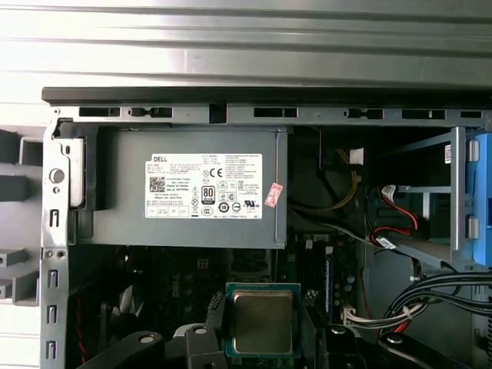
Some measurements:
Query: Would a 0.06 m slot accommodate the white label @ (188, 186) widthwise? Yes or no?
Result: yes
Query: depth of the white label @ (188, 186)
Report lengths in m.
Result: 0.20 m
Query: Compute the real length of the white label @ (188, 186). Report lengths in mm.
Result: 77 mm
